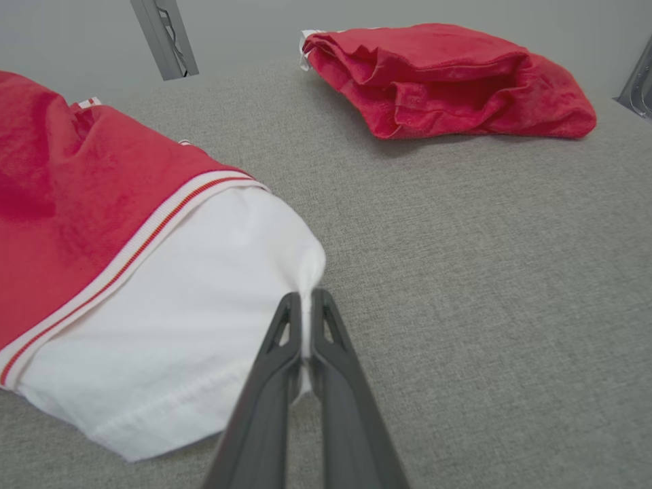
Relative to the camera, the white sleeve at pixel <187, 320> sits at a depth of 12.3 centimetres.
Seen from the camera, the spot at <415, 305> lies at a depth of 14.5 centimetres.
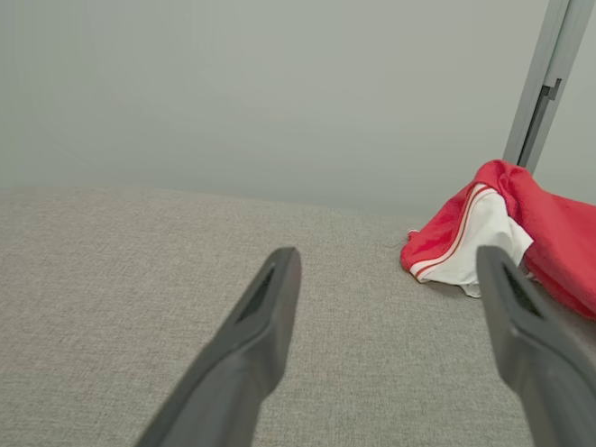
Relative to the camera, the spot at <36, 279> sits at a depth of 33.5 centimetres.
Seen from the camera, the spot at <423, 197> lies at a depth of 74.6 centimetres.
